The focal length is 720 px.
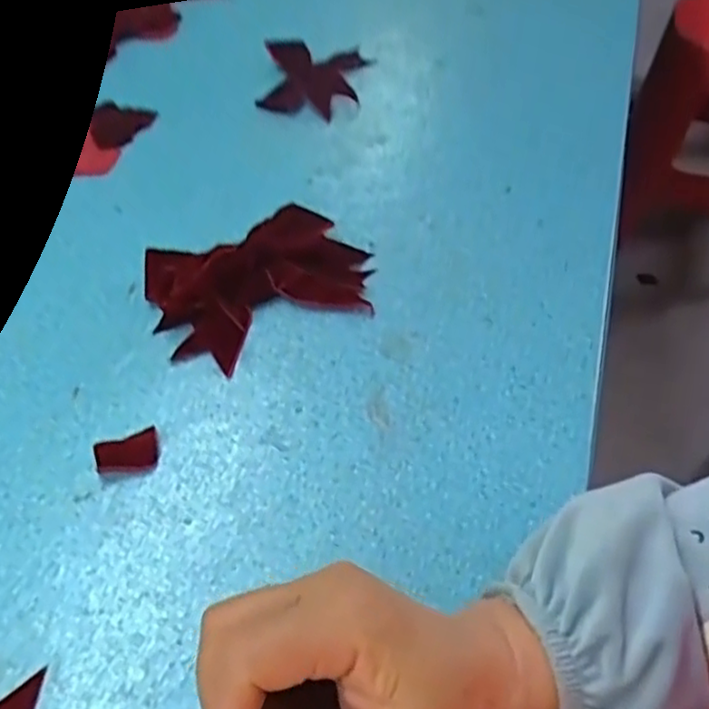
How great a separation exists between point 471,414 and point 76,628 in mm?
233

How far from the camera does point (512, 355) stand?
1.458 feet

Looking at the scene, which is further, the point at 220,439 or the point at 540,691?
the point at 220,439

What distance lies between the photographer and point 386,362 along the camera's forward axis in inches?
17.53

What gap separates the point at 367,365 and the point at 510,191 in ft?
0.69

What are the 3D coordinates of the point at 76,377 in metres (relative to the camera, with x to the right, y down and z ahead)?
(-0.170, 0.014, 0.438)

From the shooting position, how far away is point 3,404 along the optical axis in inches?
16.79

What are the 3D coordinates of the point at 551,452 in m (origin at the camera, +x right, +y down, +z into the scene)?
(0.109, 0.055, 0.398)

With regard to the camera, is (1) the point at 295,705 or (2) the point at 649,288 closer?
(1) the point at 295,705

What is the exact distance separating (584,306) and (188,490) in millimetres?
280

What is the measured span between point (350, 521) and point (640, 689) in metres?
0.16

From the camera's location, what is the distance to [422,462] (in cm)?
39.5

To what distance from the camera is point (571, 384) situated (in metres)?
0.43

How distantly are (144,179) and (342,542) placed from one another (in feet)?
1.16

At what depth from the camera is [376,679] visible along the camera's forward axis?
23.1 cm

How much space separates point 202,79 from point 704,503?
1.739 feet

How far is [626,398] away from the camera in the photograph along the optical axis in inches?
65.78

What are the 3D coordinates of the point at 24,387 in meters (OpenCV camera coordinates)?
(-0.200, 0.020, 0.434)

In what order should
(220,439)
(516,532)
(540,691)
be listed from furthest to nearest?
(220,439), (516,532), (540,691)

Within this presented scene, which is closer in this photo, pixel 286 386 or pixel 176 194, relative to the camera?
pixel 286 386

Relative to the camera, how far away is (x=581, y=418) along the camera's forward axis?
16.24 inches

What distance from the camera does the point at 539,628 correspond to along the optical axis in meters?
0.28

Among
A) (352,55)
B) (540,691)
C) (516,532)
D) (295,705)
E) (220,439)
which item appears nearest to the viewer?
(295,705)
